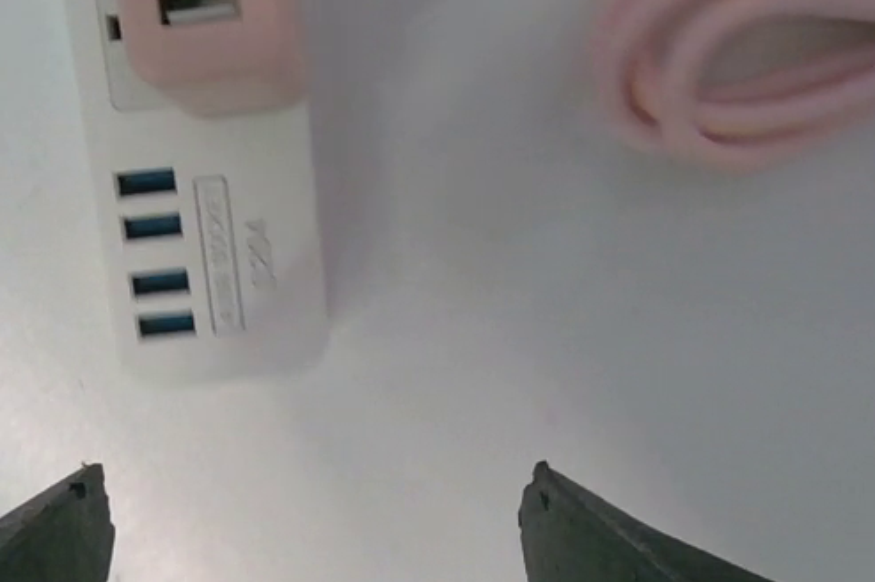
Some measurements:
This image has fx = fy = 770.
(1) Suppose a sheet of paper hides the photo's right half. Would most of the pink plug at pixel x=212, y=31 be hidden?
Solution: No.
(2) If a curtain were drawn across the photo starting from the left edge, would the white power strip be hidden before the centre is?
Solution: Yes.
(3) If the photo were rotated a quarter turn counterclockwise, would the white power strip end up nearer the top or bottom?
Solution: Bottom.
